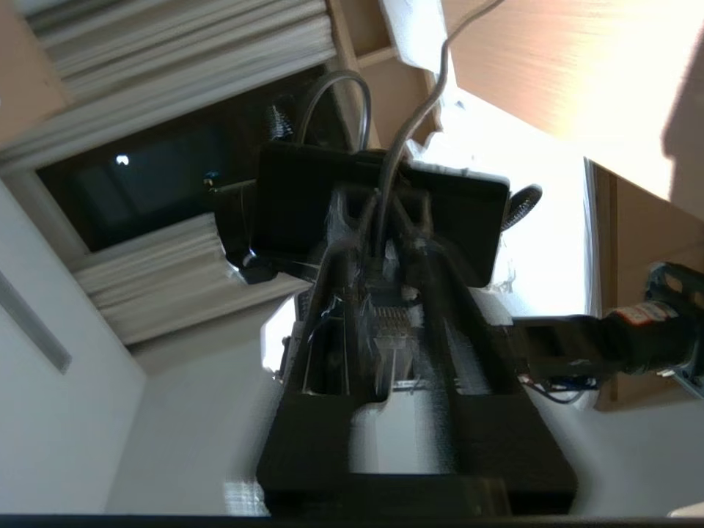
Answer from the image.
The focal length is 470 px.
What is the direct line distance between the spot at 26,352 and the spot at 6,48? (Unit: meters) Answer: Approximately 1.71 m.
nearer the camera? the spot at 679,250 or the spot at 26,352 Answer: The spot at 679,250.
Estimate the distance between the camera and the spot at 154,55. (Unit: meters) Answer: Approximately 2.17 m.
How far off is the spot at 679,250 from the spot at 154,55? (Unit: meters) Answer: Approximately 2.29 m.
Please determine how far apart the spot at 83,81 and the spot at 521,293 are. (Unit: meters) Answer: Approximately 2.36 m.
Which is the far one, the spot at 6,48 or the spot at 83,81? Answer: The spot at 83,81.
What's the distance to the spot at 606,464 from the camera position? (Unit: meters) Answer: Approximately 1.87 m.
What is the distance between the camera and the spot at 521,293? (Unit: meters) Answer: Approximately 2.45 m.
